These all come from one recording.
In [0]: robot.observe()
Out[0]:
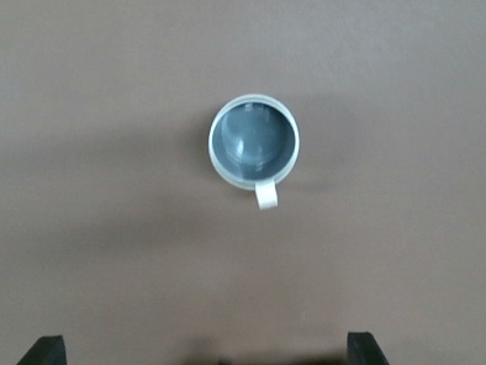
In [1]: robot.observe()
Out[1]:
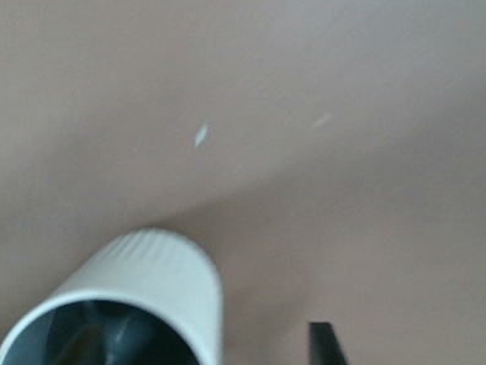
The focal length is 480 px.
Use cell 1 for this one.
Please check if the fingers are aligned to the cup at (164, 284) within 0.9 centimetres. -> No
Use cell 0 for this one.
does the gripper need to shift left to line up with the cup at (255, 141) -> No
